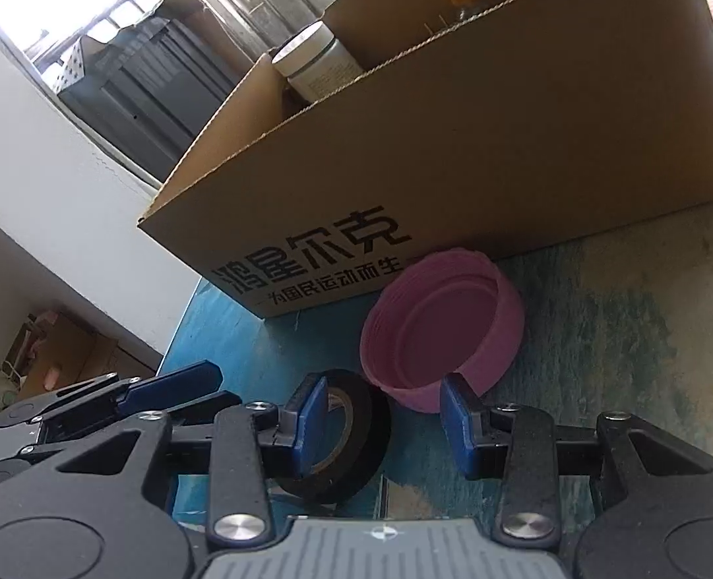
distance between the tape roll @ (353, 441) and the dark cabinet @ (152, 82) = 119.7 cm
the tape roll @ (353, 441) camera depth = 20.4 cm
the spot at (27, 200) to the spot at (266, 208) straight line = 84.4 cm
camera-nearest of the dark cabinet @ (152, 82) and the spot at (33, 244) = The spot at (33, 244)
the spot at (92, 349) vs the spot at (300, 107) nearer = The spot at (300, 107)
